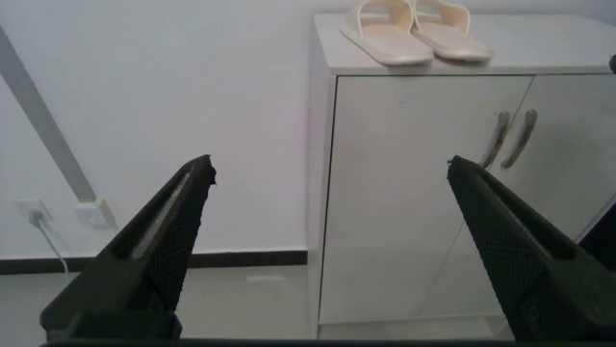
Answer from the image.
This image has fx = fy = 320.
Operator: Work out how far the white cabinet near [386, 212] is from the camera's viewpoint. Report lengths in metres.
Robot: The camera is 0.459 metres from the white cabinet near [386, 212].
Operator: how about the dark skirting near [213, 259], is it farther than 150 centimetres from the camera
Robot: no
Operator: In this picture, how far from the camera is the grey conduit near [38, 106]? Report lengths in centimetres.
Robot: The camera is 55.6 centimetres from the grey conduit near [38, 106].
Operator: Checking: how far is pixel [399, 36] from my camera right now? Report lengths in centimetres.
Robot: It's about 35.9 centimetres away.
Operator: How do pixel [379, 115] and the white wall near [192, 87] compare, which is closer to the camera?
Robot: It looks like pixel [379, 115] is nearer.
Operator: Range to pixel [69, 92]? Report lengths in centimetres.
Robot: Close to 55.1 centimetres.
